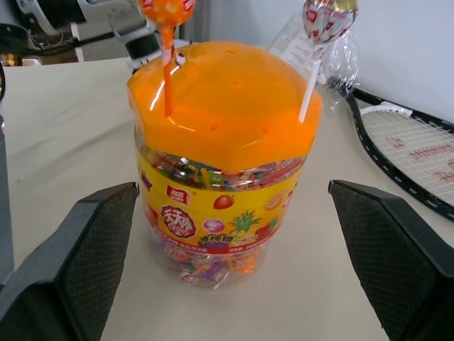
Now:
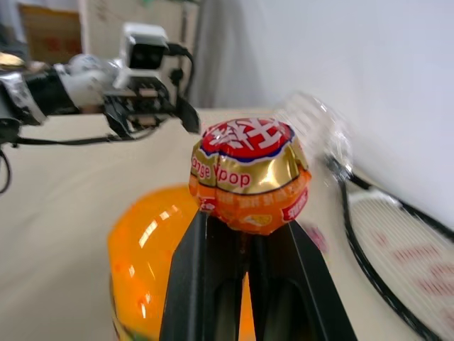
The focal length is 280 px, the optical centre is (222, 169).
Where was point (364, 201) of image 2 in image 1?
[375, 112]
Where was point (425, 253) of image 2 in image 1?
[443, 151]
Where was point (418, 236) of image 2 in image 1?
[434, 138]
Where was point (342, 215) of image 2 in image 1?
[354, 126]
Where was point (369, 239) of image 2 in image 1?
[384, 143]
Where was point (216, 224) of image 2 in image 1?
on the gripper
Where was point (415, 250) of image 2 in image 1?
[432, 149]
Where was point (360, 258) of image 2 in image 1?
[378, 158]
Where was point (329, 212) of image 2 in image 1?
[341, 125]
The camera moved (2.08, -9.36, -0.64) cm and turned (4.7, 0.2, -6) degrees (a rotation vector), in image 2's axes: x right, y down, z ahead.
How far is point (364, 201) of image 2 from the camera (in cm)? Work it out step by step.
Same point in image 1: (375, 112)
Lens distortion: small
Corrected for the turn = (375, 112) rotated by (-4.7, -0.2, 6) degrees = (376, 152)
Shift in y = 152 - 201 = -49 px
Pixels from centre = 152 - 169 = -17 px
Depth = (focal length * move down - pixels from centre * move ahead) / shift = (280 * (-9.36) - (-17) * (-0.64)) / (-49) = (-2620.8 - 10.88) / (-49) = -2631.68 / (-49) = 53.7 cm
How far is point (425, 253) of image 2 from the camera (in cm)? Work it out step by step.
Same point in image 1: (443, 151)
Lens distortion: too large to triangulate
Depth by eye ~ 45.4 cm
